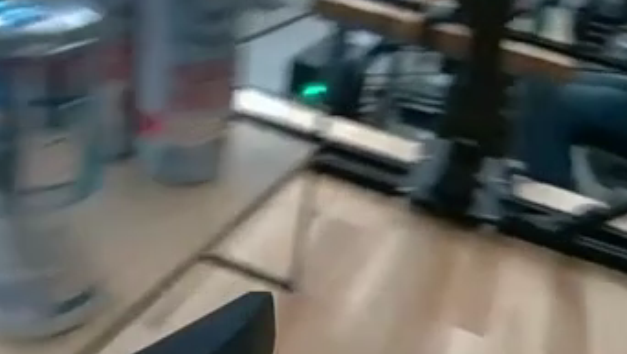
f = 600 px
Tell which is farther away: the point at (x=187, y=270) or the point at (x=521, y=283). Answer in a sentence. The point at (x=521, y=283) sits farther back.
If I drew a straight line from the point at (x=587, y=307) to the point at (x=539, y=316), how long would it be? Tell me briefly. Estimated: 2.7 in.
Looking at this photo, what's the depth of the point at (x=539, y=316)? Answer in a sentence. Its depth is about 22.3 in.
What's the distance from my viewpoint to the point at (x=15, y=118)? Answer in a sentence. I'd estimate 8.9 in.
The point at (x=587, y=307) nearer to the lens than the point at (x=439, y=188)? Yes
How far from the point at (x=448, y=41) is the point at (x=187, y=270)? Tell me briefly. Approximately 56.8 in.
how far away is the point at (x=448, y=41) from the camera in this shot
Tell me briefly. About 64.6 in.
